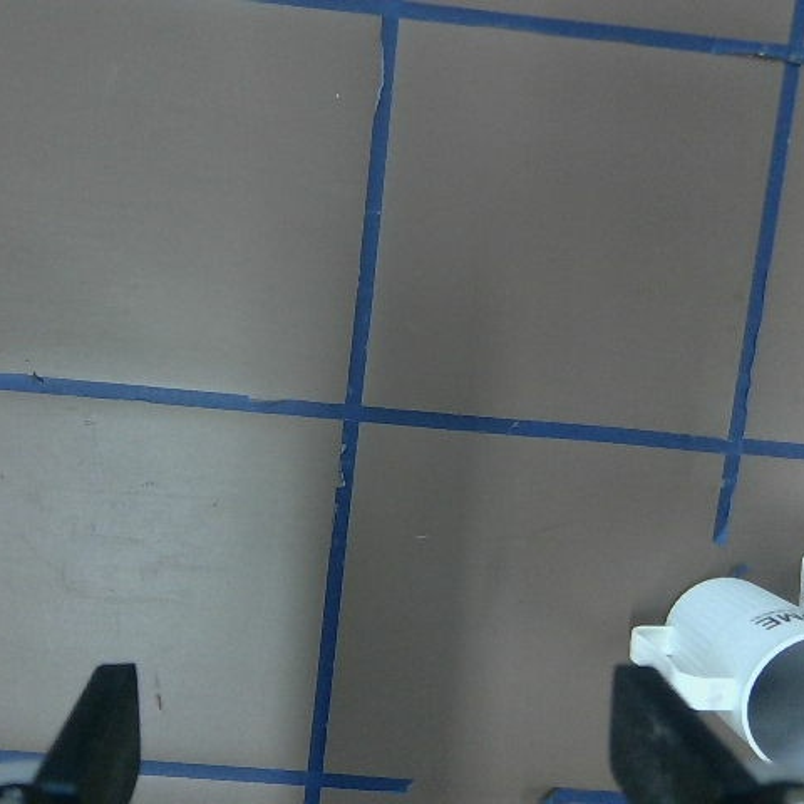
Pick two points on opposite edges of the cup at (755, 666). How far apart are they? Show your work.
Real size ≈ 7.5 cm
Edges: (726, 721), (790, 603)
Size in the image = sqrt((790 - 726)^2 + (721 - 603)^2) = 134 px
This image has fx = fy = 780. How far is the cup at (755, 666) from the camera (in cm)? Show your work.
Depth = focal length * real size / size in the image = 780 * 7.5 / 134 = 43.7 cm
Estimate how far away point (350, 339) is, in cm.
47.0
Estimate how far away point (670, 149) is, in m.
0.464
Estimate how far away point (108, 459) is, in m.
0.473
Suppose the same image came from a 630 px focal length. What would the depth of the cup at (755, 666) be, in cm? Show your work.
Depth = focal length * real size / size in the image = 630 * 7.5 / 134 = 35.3 cm
